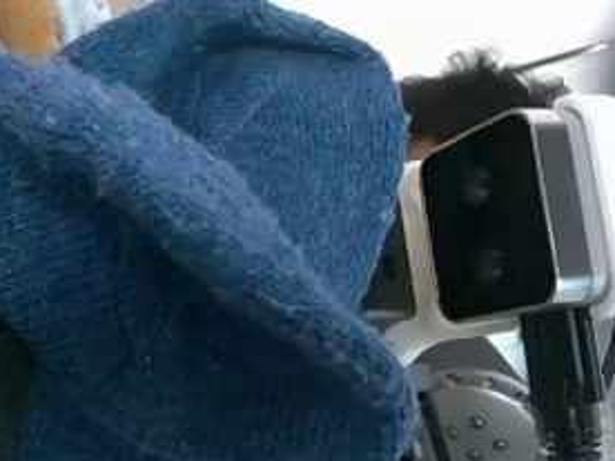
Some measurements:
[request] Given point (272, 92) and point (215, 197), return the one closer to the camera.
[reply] Point (215, 197)
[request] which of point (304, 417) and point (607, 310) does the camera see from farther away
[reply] Point (607, 310)
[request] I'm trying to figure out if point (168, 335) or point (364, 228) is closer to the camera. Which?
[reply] Point (168, 335)
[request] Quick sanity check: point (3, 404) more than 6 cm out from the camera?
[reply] Yes
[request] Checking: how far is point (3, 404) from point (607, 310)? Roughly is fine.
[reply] 13 cm
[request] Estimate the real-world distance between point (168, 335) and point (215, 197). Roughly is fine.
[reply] 2 cm
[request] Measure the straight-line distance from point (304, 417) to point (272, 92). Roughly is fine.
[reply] 5 cm
